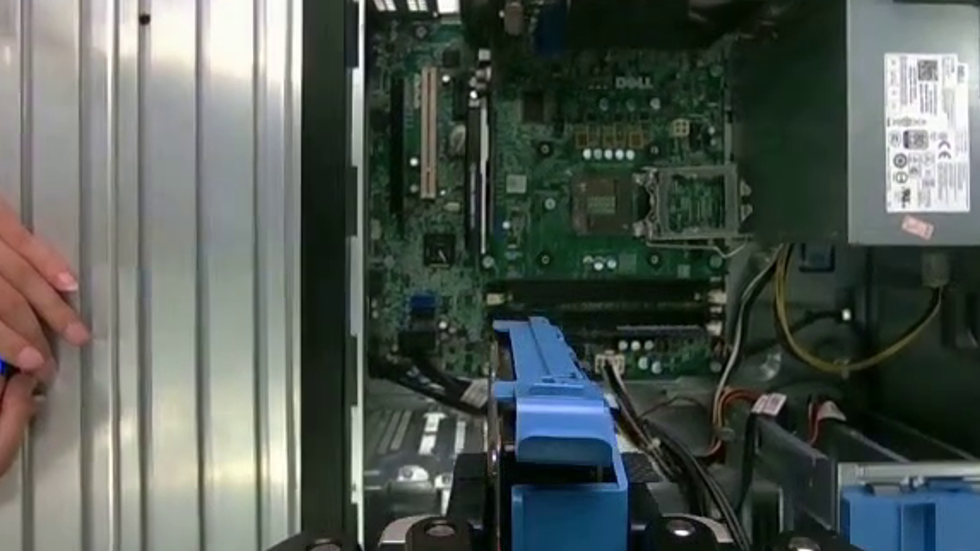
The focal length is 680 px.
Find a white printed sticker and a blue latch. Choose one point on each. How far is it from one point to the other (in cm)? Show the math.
White printed sticker: at (927, 154), depth ≈ 32.9 cm
Blue latch: at (570, 524), depth ≈ 12.4 cm
Difference across the image ≈ 21.4 cm
Depth difference = 32.9 - 12.4 = 20.5 cm
Straight-line distance = sqrt(difference across the image^2 + depth difference^2) = sqrt(21.4^2 + 20.5^2) = 29.6 cm
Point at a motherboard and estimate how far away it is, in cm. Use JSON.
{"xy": [560, 185], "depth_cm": 46.5}
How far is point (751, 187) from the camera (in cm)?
44.2
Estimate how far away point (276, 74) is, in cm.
47.5
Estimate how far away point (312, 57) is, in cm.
30.1
